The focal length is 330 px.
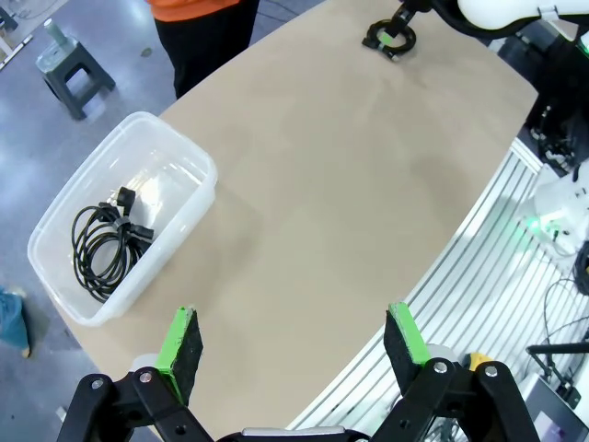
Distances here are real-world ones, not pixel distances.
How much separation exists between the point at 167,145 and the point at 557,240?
943 mm

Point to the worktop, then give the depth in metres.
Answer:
[350, 184], 0.603 metres

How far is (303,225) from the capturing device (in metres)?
0.580

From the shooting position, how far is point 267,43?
0.700 meters

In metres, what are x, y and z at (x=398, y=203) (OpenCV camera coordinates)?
(0.193, -0.044, 0.595)

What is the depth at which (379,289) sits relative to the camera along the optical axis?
0.551 m

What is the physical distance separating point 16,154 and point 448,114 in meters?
2.396

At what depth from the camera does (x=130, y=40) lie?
185.0 cm

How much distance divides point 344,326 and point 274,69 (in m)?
0.544

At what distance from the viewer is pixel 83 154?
1614 mm

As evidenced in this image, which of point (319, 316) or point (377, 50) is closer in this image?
point (319, 316)

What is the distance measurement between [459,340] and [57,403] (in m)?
1.797

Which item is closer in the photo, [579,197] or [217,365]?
[217,365]

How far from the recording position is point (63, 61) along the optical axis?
127.9 cm

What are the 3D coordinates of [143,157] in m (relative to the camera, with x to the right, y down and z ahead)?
(-0.286, -0.131, 0.583)

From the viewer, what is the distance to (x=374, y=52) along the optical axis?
2.295ft

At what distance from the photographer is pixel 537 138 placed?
5.391ft
